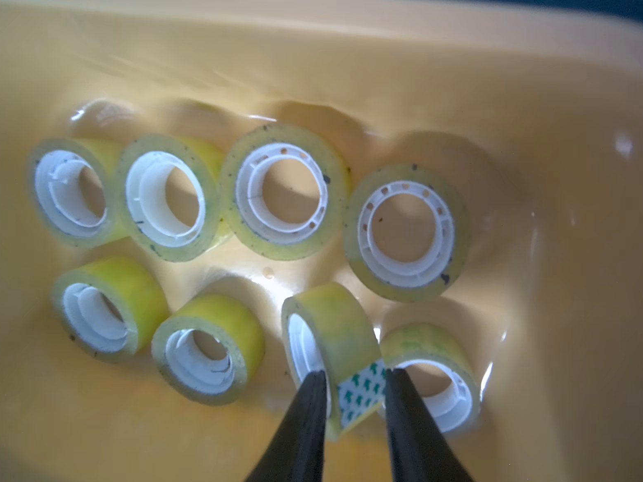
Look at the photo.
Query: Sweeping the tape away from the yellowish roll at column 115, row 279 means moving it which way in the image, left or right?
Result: Right.
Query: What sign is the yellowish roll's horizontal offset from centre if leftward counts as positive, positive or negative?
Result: Positive.
